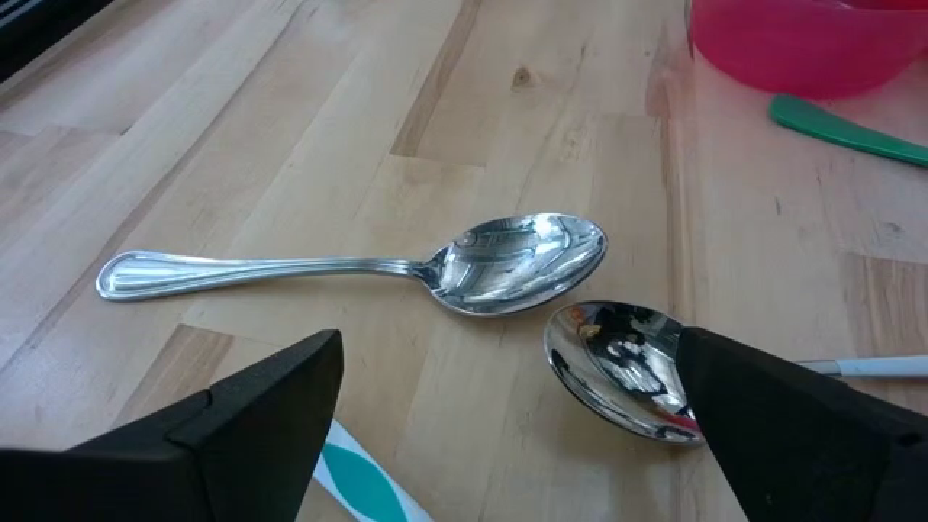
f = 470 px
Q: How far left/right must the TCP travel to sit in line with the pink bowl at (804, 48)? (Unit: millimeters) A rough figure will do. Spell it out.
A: right one hundred twenty-six millimetres
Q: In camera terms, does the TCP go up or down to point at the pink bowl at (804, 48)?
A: up
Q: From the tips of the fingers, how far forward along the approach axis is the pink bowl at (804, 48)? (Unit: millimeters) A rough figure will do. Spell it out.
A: one hundred eleven millimetres
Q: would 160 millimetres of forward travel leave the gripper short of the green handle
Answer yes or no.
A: no
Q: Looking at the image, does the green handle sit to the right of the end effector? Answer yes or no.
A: yes
